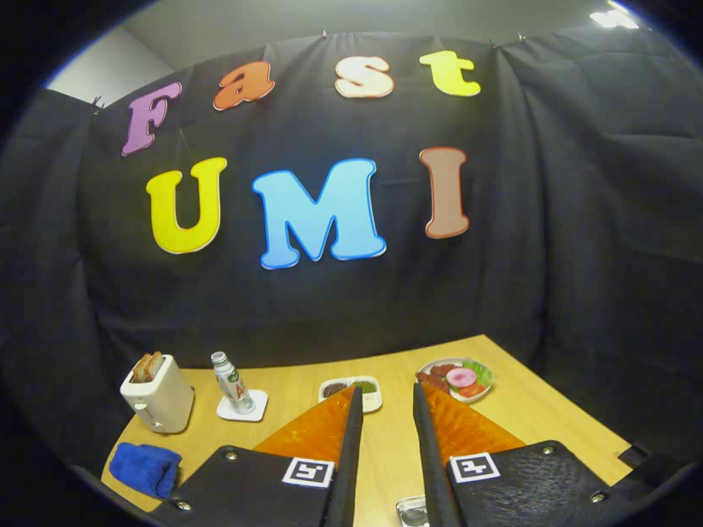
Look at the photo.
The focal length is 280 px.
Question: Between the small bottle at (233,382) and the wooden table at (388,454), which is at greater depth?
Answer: The small bottle.

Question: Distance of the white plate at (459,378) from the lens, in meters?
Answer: About 0.593 meters.

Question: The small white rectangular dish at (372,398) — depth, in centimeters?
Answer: About 58.6 centimeters.

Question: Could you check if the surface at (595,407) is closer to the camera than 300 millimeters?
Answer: No.

